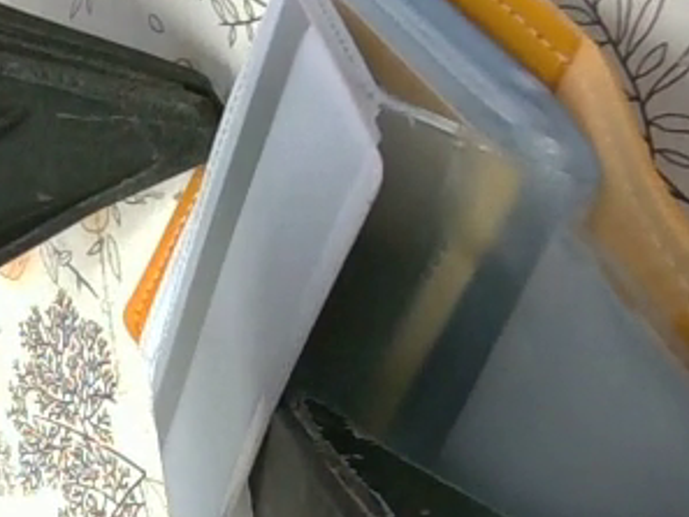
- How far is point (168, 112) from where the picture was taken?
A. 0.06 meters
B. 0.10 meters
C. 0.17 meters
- C.
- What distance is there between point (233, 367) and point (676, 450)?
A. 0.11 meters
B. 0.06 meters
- B.
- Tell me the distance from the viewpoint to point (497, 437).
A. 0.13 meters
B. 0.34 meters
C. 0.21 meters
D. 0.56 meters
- A.
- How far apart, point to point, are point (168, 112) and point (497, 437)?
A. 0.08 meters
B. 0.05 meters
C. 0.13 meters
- A.
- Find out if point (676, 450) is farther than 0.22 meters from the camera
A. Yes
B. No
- B.
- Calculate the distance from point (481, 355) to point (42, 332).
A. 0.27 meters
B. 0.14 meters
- B.
